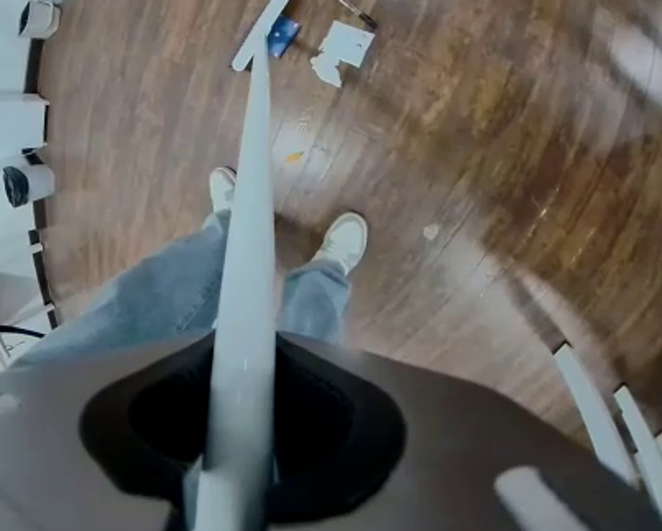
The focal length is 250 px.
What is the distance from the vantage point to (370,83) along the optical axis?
18.77 inches

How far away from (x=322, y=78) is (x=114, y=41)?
0.89m

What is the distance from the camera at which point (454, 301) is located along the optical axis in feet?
2.24

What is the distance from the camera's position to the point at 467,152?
51.5 centimetres

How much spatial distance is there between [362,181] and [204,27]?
641mm

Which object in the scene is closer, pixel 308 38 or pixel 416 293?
pixel 308 38

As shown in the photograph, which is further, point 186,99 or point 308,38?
point 186,99

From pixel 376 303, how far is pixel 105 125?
4.034 feet

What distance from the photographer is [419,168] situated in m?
0.55

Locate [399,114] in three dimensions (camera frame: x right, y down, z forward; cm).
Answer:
(17.2, -32.4, 50.1)

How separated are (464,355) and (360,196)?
22.35 inches

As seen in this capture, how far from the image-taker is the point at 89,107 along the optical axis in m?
0.59

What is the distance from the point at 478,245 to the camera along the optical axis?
606 mm

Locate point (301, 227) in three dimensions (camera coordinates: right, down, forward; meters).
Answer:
(-0.078, -0.101, 0.669)

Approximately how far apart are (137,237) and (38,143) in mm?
1083

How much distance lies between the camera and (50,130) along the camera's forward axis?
692 millimetres

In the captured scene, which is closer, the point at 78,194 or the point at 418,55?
the point at 418,55

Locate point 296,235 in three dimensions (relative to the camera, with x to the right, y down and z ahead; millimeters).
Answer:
(-93, -80, 683)

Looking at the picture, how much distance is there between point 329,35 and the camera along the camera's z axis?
431mm

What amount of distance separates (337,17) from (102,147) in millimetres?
1056

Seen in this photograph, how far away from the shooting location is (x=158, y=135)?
61.2 centimetres
